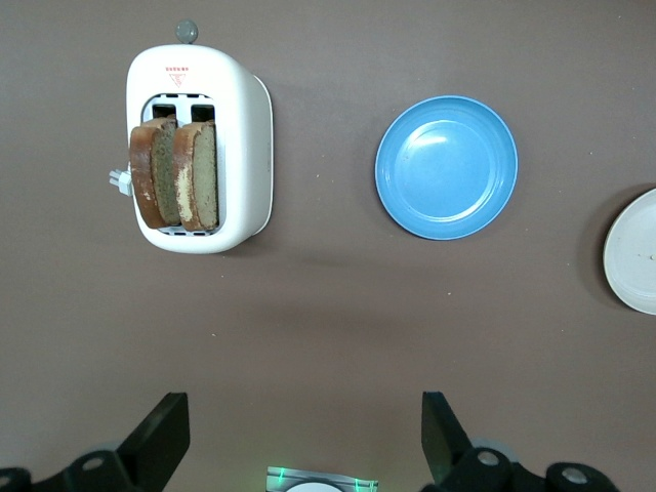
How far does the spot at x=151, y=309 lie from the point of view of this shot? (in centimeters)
63.6 cm
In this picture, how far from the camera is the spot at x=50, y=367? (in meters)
0.664 m
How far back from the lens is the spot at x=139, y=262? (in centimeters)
62.0 cm
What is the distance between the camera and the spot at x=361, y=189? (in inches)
23.0 in
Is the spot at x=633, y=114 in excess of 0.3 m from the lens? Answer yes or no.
yes
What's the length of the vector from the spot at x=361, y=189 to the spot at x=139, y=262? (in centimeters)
36.3 cm
